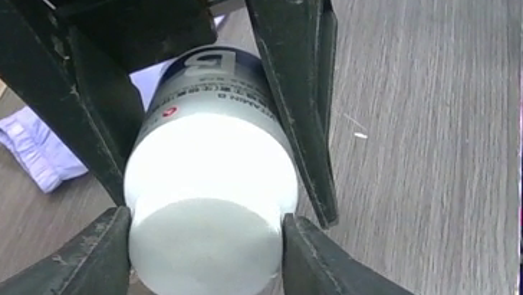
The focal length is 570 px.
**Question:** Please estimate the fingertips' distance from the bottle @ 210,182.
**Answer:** It's 1.9 centimeters.

